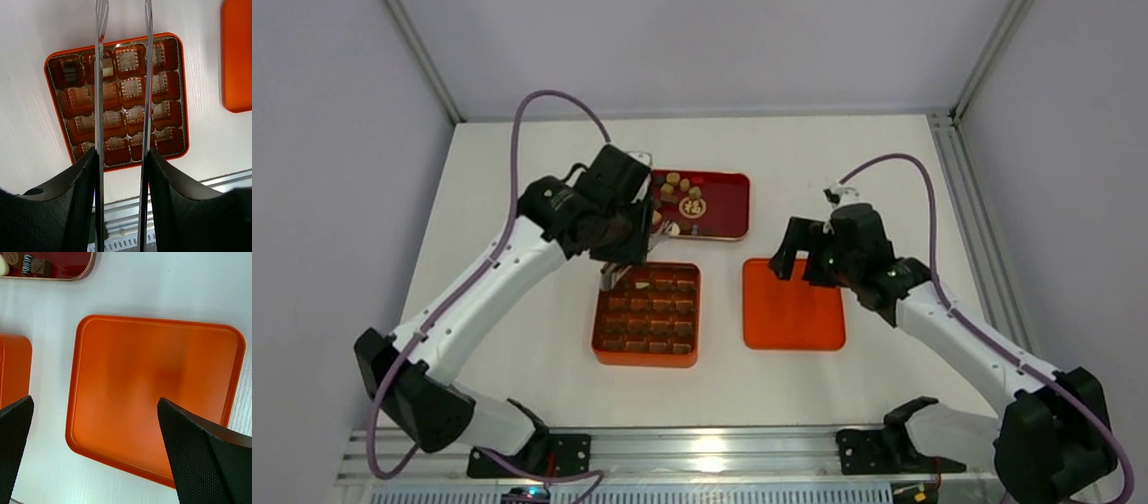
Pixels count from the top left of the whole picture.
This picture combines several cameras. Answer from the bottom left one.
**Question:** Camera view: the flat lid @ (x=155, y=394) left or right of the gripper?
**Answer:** right

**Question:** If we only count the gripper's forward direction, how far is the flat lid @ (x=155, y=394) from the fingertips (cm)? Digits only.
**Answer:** 5.8

